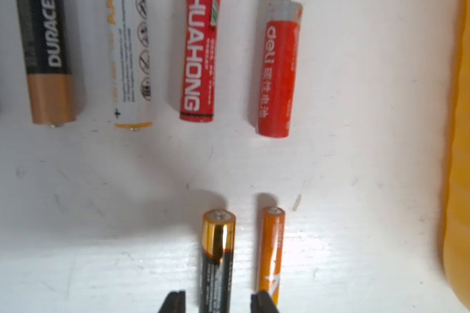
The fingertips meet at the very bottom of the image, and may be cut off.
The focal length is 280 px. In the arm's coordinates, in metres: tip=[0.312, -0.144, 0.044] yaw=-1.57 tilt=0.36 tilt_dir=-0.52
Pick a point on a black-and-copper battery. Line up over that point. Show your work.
Black-and-copper battery: at (216, 271)
Going straight down, the gripper lands at: (212, 272)
Gap right in the image ≈ 0.002 m
Gap up in the image ≈ 0.000 m
Image right, in the arm's axes = (cos(yaw), sin(yaw)) = (cos(-1.57), sin(-1.57)) = (0.001, -1.000)
Image up, in the arm's axes = (-sin(yaw), cos(yaw)) = (1.000, 0.001)
Move = gap right * image right + gap up * image up = 0.002 * (0.001, -1.000) + 0.000 * (1.000, 0.001) = (0.000, -0.002) m
New position = tip + move = (0.312, -0.144) + (0.000, -0.002) = (0.312, -0.146) m
Distance to move = sqrt(0.000^2 + (-0.002)^2) = 0.002 m
Lined up to begin with (within 0.02 m)? 0.002 < 0.02, so yes
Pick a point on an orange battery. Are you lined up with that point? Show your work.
Orange battery: at (271, 250)
Going straight down, the gripper lands at: (212, 272)
Gap right in the image ≈ 0.027 m
Gap up in the image ≈ 0.005 m
Image right, in the arm's axes = (cos(yaw), sin(yaw)) = (cos(-1.57), sin(-1.57)) = (0.001, -1.000)
Image up, in the arm's axes = (-sin(yaw), cos(yaw)) = (1.000, 0.001)
Move = gap right * image right + gap up * image up = 0.027 * (0.001, -1.000) + 0.005 * (1.000, 0.001) = (0.005, -0.027) m
New position = tip + move = (0.312, -0.144) + (0.005, -0.027) = (0.317, -0.171) m
Distance to move = sqrt(0.005^2 + (-0.027)^2) = 0.027 m
Lined up (within 0.02 m)? 0.027 >= 0.02, so no
